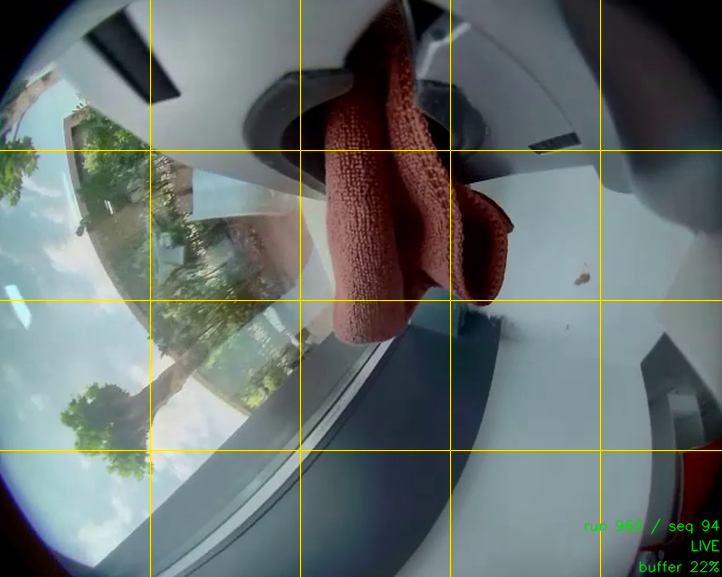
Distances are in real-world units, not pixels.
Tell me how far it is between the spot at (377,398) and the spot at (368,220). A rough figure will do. 17 cm
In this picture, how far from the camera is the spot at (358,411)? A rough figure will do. 16 cm
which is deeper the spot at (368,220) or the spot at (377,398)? the spot at (377,398)
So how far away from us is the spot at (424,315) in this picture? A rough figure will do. 21 cm
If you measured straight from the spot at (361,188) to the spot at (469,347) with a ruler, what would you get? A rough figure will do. 20 cm
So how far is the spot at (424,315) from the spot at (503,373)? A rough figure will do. 12 cm
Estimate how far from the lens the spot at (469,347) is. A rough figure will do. 18 cm
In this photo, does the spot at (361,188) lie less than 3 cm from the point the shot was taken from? no
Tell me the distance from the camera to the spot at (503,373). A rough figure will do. 17 cm
